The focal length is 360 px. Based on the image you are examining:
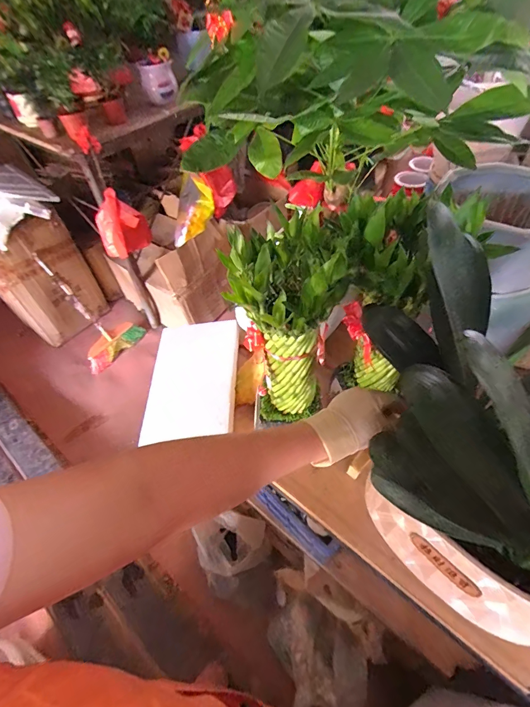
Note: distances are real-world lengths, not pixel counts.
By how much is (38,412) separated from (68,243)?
943 millimetres

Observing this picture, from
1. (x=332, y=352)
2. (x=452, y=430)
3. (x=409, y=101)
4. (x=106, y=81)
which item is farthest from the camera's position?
(x=106, y=81)

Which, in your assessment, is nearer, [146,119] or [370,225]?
[370,225]

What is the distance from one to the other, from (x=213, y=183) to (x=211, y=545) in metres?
1.510

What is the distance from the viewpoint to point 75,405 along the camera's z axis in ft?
6.695

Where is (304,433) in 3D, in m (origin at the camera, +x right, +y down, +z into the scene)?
(0.046, 0.095, 0.431)

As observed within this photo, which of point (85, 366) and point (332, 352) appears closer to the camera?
point (332, 352)

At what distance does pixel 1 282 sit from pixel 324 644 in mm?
2100

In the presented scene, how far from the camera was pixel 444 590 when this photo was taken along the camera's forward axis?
1.616 feet

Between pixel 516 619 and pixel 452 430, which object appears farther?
pixel 516 619

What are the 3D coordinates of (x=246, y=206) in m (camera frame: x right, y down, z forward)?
(-0.099, -0.779, 1.930)

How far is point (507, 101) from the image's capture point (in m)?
0.508

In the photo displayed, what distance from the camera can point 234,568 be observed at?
3.687 ft

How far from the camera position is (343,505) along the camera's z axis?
0.657 meters

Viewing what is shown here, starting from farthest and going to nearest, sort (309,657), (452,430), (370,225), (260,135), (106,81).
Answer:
(106,81) > (309,657) > (260,135) > (370,225) > (452,430)

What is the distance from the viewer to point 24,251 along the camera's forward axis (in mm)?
1768

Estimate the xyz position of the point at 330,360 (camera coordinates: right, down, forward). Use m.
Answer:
(0.158, 0.017, 0.879)

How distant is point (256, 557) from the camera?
1.179 metres

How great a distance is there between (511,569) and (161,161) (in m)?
2.860

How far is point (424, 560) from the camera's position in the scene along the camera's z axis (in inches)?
19.38

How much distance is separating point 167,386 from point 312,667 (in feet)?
2.840

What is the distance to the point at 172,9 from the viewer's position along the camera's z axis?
51.65 inches

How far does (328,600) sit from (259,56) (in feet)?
3.716
